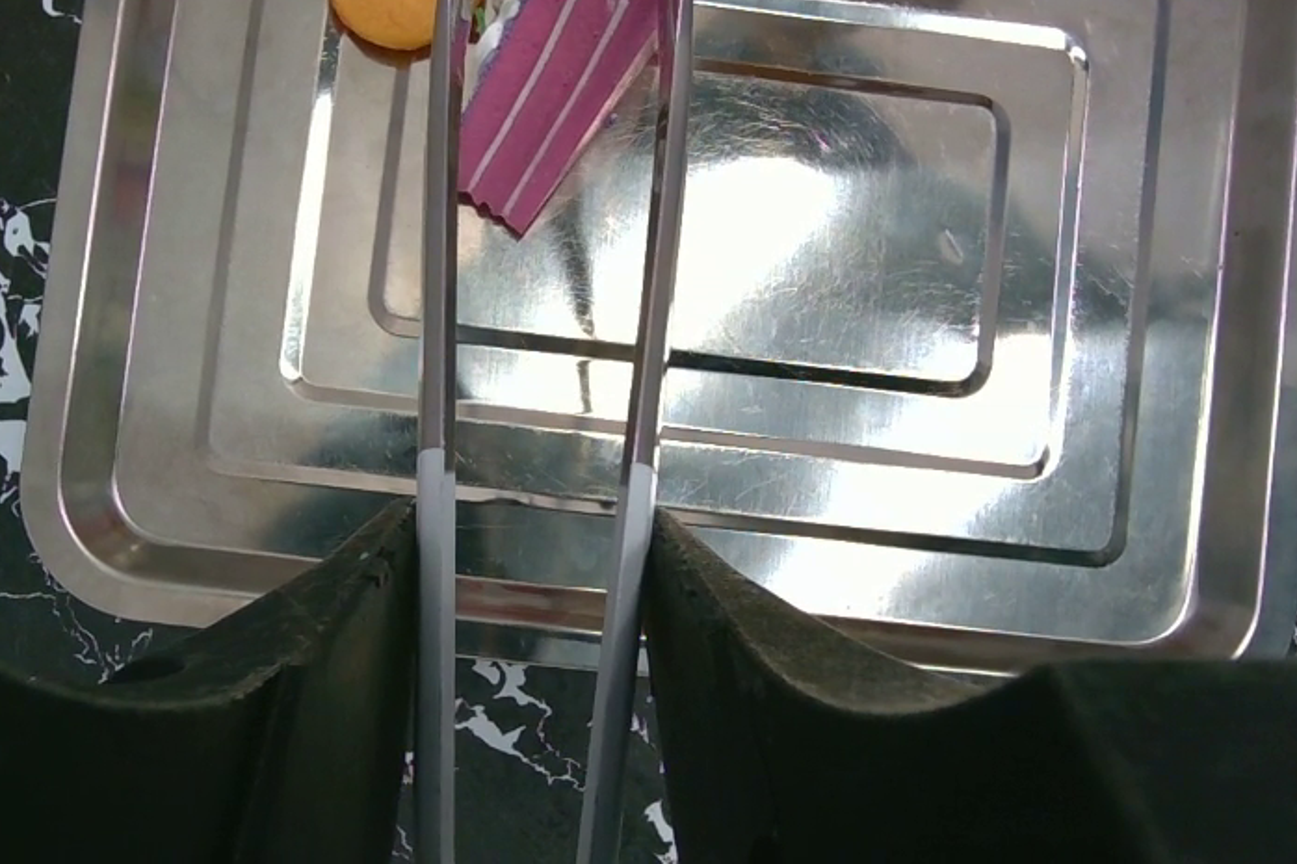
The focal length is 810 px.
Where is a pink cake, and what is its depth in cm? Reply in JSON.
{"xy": [578, 41], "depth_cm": 22.4}
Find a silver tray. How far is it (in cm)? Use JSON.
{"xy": [1004, 242], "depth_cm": 23.1}
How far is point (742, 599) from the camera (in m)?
0.097
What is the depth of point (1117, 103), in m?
0.233
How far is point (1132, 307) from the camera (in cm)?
23.1
